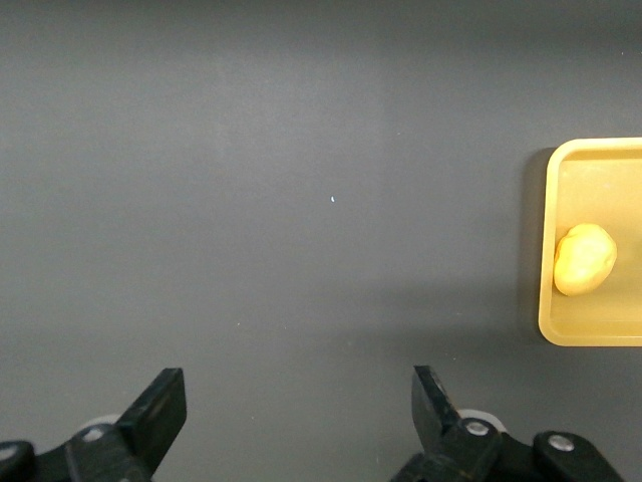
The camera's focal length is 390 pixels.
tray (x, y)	column 591, row 331
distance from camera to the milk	milk not visible
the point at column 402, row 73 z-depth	493 millimeters
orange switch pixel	no orange switch visible
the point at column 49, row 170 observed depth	533 millimeters
